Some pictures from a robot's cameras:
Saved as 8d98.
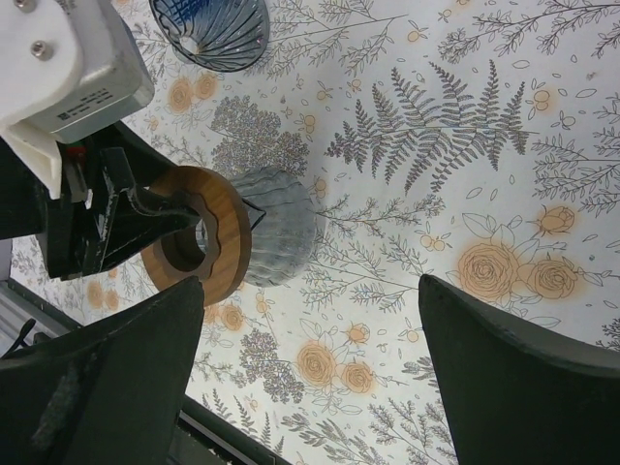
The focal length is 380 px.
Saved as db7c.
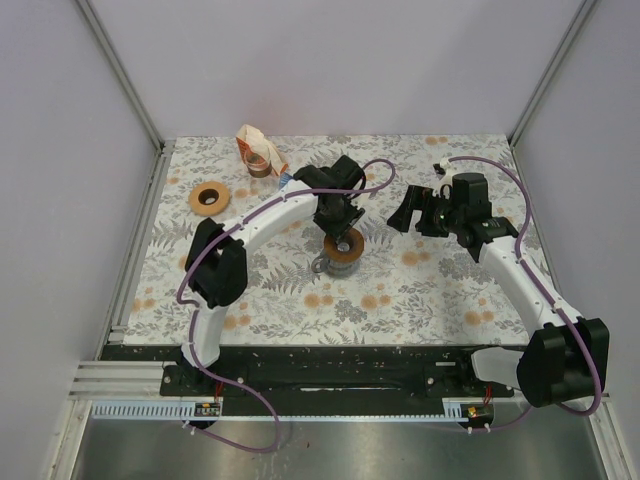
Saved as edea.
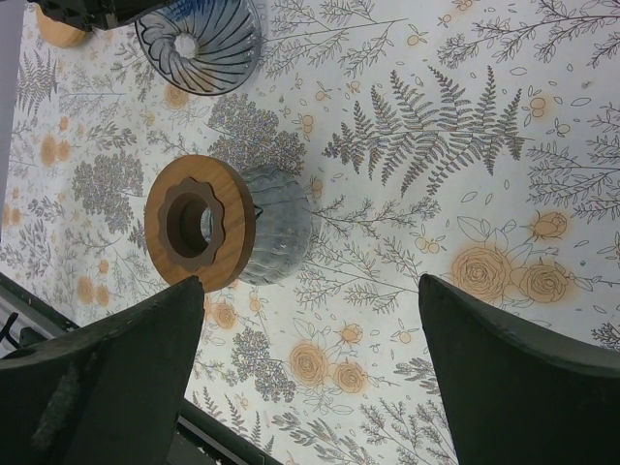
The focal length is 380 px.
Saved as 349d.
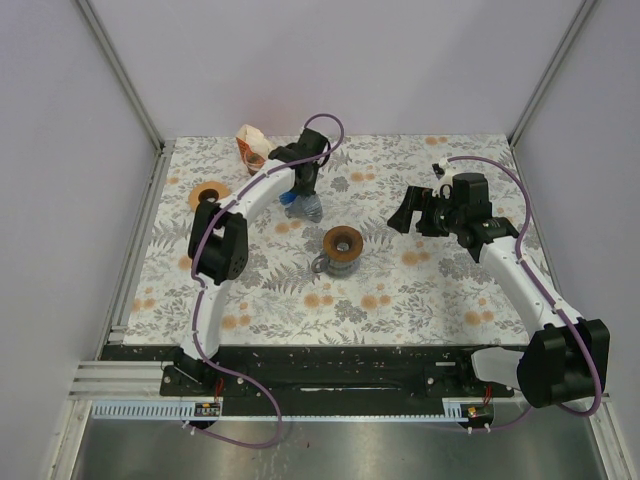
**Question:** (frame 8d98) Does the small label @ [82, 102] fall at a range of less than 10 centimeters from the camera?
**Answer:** no

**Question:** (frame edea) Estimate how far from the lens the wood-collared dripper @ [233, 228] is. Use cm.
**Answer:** 25.1 centimeters

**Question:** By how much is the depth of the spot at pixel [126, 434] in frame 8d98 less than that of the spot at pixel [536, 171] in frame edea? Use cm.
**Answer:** 17.1 centimeters

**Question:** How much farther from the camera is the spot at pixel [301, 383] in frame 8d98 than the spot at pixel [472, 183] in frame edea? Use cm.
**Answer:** 8.0 centimeters

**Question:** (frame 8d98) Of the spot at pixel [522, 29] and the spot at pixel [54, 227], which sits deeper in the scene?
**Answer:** the spot at pixel [522, 29]

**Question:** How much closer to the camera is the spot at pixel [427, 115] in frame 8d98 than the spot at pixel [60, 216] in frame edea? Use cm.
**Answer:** 25.7 centimeters

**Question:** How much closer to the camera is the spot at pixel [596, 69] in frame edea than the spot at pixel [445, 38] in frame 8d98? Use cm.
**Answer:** 4.2 centimeters

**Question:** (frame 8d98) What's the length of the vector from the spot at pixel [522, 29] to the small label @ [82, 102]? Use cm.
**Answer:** 27.4 centimeters

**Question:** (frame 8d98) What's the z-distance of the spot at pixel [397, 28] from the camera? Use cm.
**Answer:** 30.1 centimeters

